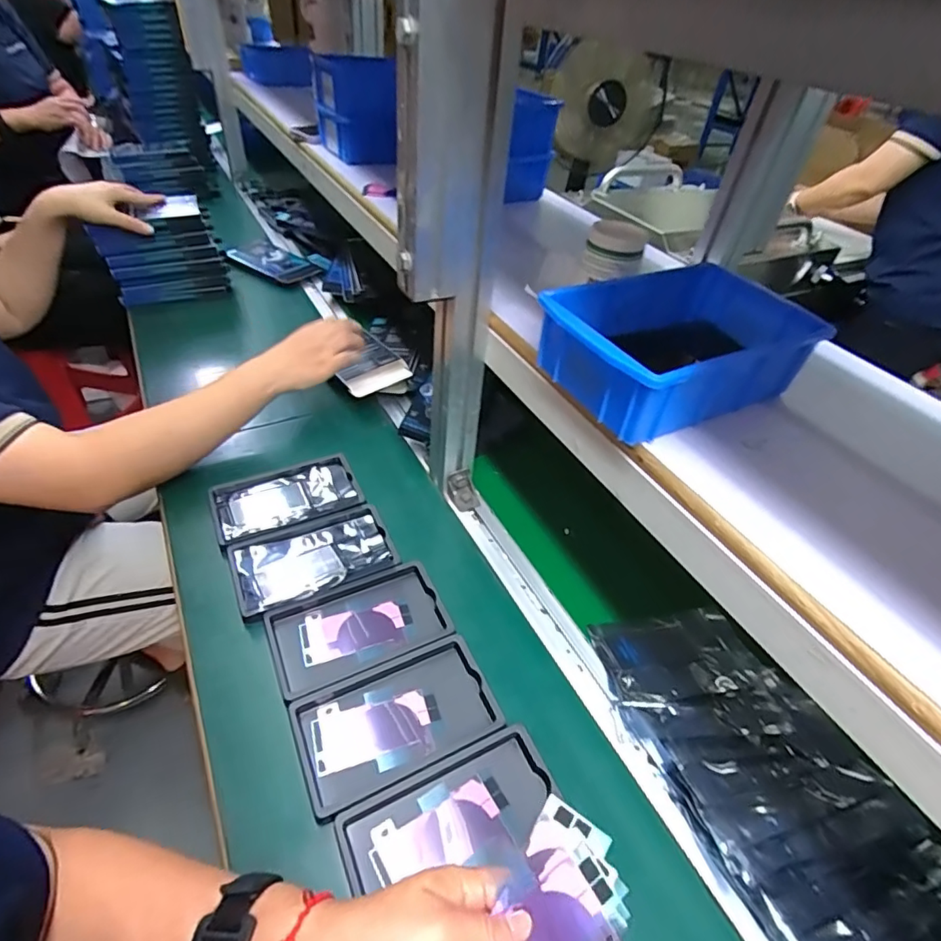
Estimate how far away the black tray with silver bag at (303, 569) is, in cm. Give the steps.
Edge pixels: (235, 589), (388, 537)
Real size ~ 16.9 cm
Size in pixels = sqrt((388 - 235)**2 + (589 - 537)**2) = 162 px
Focal length ~ 530 px
Depth = focal length * real size / size in pixels = 530 * 16.9 / 162 = 55.3 cm
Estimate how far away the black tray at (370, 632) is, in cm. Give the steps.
Edge pixels: (274, 663), (437, 596)
Real size ~ 16.9 cm
Size in pixels = sqrt((437 - 274)**2 + (663 - 596)**2) = 176 px
Depth = focal length * real size / size in pixels = 530 * 16.9 / 176 = 50.9 cm
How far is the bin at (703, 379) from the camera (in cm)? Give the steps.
Edge pixels: (545, 374), (830, 325)
Real size ~ 23.4 cm
Size in pixels = sqrt((830 - 545)**2 + (374 - 325)**2) = 289 px
Depth = focal length * real size / size in pixels = 530 * 23.4 / 289 = 42.9 cm
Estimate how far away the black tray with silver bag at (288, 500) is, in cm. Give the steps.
Edge pixels: (215, 518), (355, 480)
Real size ~ 16.7 cm
Size in pixels = sqrt((355 - 215)**2 + (518 - 480)**2) = 145 px
Depth = focal length * real size / size in pixels = 530 * 16.7 / 145 = 61.0 cm
